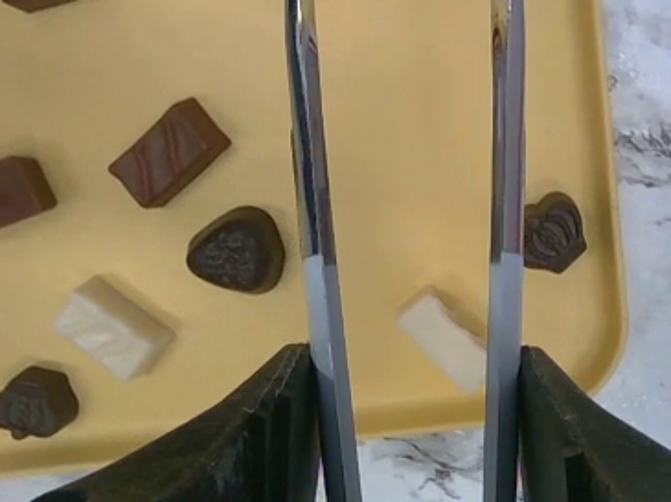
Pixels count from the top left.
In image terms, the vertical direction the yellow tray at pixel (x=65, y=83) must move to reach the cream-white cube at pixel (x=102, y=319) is down.
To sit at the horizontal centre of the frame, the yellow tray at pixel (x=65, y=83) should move right.
